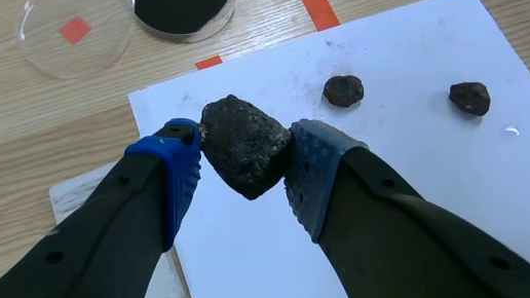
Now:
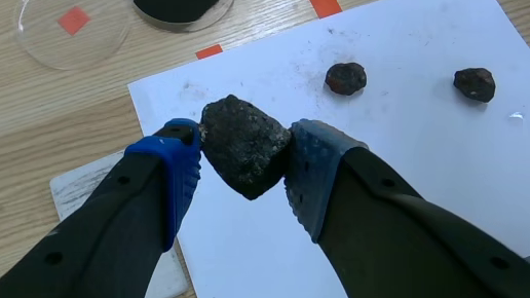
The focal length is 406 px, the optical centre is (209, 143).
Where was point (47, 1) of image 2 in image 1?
[49, 10]
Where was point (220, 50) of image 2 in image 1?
[219, 61]
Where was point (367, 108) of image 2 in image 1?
[364, 120]
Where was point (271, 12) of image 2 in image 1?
[270, 25]
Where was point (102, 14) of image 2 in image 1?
[103, 24]
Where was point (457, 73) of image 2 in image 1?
[453, 87]
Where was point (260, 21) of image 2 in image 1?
[259, 33]
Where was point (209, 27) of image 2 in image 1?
[208, 38]
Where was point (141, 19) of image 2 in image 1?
[141, 29]
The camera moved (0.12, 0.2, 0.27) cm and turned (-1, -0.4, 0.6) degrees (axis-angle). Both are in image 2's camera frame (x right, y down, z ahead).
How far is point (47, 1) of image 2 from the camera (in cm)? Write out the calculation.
Match in image 1: (49, 10)
Lens distortion: small
Corrected for the turn = (49, 10) rotated by (1, 0.4, -0.6) degrees = (50, 4)
Parallax in x = 50 - 47 = 3 px, too small to triangulate
Estimated depth: about 33.0 cm
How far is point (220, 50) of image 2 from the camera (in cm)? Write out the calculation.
Match in image 1: (219, 61)
Lens distortion: small
Corrected for the turn = (219, 61) rotated by (1, 0.4, -0.6) degrees = (221, 53)
Parallax in y = 53 - 50 = 3 px, too small to triangulate
Estimated depth: about 31.2 cm
